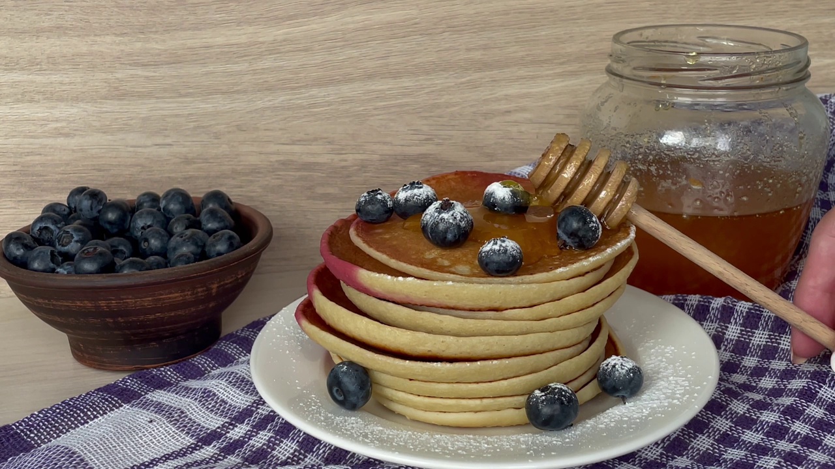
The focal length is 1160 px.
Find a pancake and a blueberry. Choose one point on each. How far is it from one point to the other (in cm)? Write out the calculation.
Pancake: pixel (425, 365), depth ~ 37.4 cm
Blueberry: pixel (552, 407), depth ~ 36.6 cm
Offset in the image plane ~ 4.2 cm
Depth offset = 37.4 - 36.6 = 0.8 cm
Total distance = sqrt(offset in the image plane**2 + depth offset**2) = sqrt(4.2**2 + 0.8**2) = 4.3 cm
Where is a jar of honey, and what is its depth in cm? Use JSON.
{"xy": [714, 144], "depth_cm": 47.4}
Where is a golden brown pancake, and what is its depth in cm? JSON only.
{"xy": [465, 256], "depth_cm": 38.8}
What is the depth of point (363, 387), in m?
0.379
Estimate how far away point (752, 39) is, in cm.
52.2
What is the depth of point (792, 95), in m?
0.490
